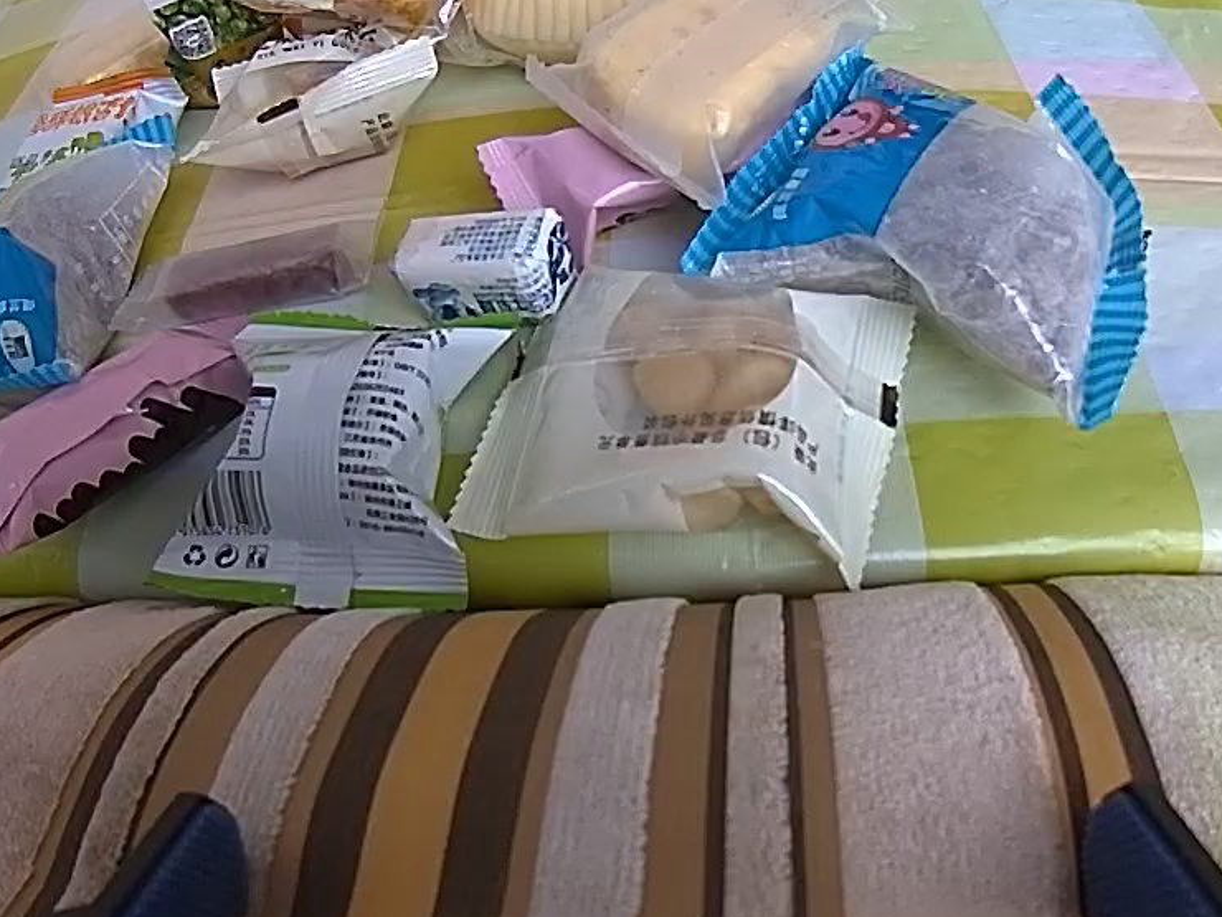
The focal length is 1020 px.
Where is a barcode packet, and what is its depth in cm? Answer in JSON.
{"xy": [317, 501], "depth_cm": 16.8}
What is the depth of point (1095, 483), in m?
0.183
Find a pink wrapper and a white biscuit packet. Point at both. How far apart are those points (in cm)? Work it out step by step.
Pink wrapper: at (134, 412), depth ≈ 17.8 cm
White biscuit packet: at (674, 405), depth ≈ 17.8 cm
Gap across the image ≈ 10.5 cm
Depth gap = 17.8 - 17.8 = 0.0 cm
Straight-line distance = sqrt(gap across the image^2 + depth gap^2) = sqrt(10.5^2 + 0.0^2) = 10.5 cm
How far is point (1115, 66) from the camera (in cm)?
25.6
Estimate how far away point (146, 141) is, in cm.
22.3
